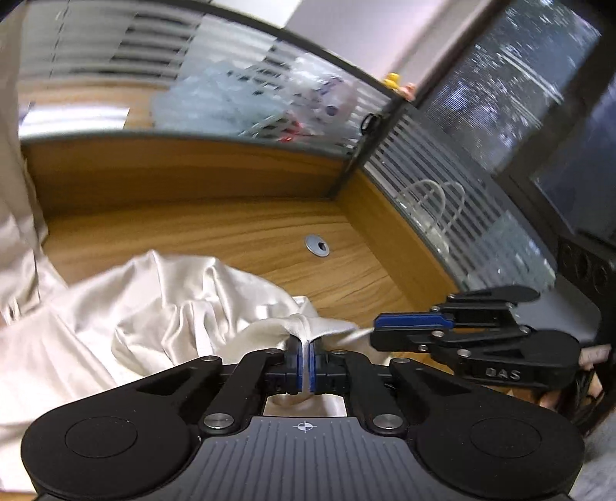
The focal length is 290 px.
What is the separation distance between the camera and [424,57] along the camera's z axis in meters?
1.041

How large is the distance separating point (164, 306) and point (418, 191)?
0.519m

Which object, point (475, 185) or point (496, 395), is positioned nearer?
point (496, 395)

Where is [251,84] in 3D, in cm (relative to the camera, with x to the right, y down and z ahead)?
(-7.8, -26.7, 35.3)

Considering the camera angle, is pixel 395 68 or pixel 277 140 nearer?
pixel 277 140

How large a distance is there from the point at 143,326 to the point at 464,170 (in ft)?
1.916

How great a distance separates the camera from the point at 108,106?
10.10 inches

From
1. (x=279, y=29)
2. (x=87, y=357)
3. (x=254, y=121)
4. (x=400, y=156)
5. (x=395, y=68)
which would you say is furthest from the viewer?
(x=395, y=68)

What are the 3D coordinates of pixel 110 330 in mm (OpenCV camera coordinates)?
(-211, 67, 257)

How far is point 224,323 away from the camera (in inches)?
12.80

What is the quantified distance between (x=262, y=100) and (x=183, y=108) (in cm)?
12.4

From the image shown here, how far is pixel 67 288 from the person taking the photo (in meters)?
0.246

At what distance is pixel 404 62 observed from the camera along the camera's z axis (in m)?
1.111

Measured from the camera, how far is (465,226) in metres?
0.507

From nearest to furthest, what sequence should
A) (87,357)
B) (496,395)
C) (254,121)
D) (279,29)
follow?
(496,395), (87,357), (279,29), (254,121)

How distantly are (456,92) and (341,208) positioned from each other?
3.326 ft

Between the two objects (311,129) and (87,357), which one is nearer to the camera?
(87,357)

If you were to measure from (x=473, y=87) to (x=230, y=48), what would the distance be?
127.7 cm

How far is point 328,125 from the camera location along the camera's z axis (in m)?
0.511

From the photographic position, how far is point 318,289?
48.8cm

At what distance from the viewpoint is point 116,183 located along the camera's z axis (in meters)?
0.346

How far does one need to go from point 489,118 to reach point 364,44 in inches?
25.71

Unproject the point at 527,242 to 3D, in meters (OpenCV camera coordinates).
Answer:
(0.415, -0.050, 0.421)
